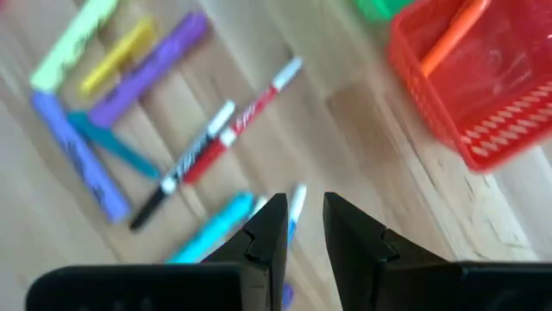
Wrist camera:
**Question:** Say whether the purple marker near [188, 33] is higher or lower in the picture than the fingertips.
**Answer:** higher

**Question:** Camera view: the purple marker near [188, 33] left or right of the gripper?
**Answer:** left

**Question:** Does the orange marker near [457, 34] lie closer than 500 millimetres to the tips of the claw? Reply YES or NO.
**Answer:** YES

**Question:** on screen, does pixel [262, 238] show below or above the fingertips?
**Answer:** below

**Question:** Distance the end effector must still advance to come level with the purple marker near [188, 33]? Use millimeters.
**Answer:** 138 millimetres

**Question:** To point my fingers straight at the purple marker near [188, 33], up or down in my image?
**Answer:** up

